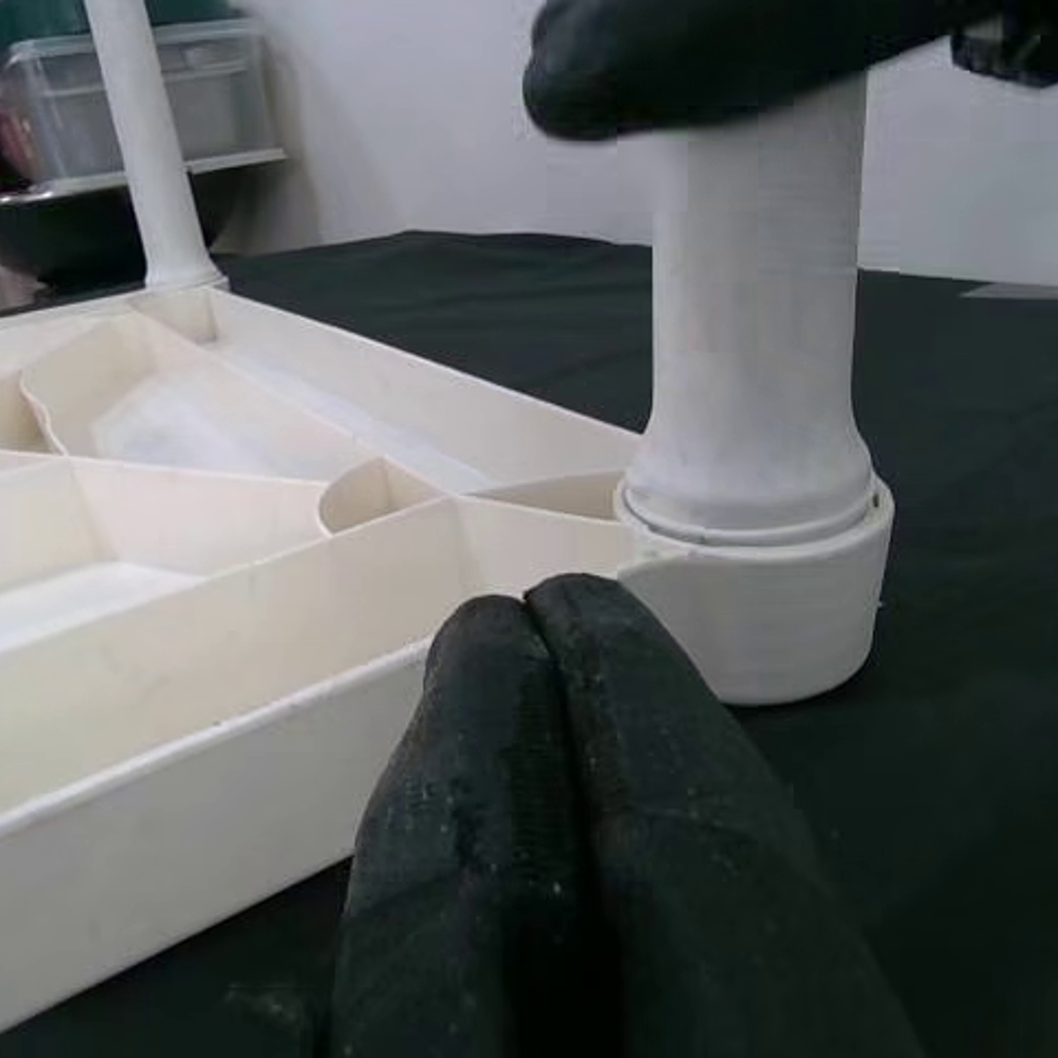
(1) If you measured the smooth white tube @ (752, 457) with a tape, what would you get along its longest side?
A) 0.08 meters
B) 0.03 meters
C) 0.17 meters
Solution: A
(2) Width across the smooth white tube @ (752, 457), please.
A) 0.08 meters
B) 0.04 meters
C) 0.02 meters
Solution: B
